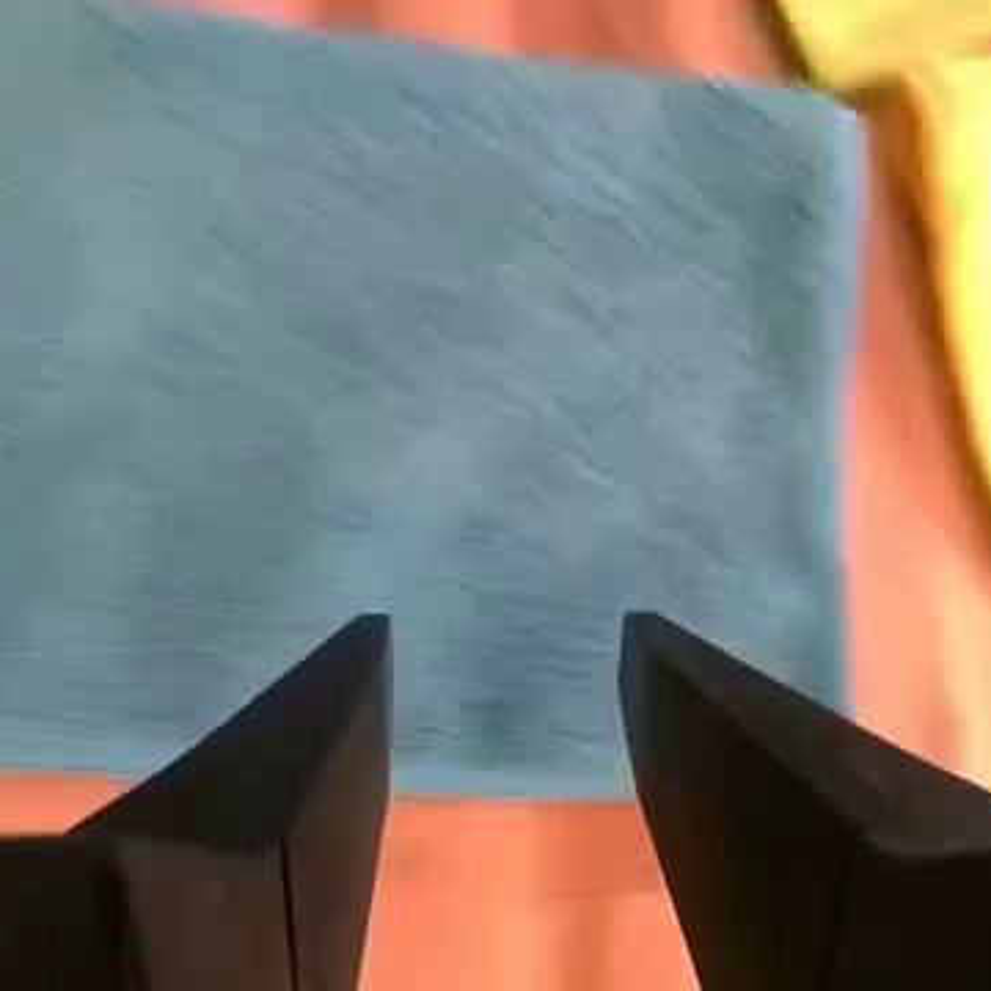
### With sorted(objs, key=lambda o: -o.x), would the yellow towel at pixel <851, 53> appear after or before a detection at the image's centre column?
Before

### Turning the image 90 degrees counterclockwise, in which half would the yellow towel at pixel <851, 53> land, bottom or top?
Top

